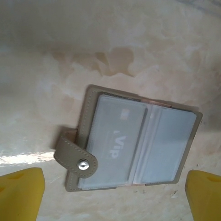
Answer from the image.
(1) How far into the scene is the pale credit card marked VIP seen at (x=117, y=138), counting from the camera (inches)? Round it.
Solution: Roughly 7 inches from the viewpoint.
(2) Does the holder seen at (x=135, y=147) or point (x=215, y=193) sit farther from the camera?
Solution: I'd go with the holder seen at (x=135, y=147).
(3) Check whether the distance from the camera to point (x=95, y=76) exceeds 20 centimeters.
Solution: No.
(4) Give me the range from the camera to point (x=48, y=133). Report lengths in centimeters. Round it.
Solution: About 16 centimeters from the camera.
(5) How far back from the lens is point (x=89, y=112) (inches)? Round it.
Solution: Close to 7 inches.
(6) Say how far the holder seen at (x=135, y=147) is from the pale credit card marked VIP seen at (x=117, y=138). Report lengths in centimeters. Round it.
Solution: Somewhere around 3 centimeters.
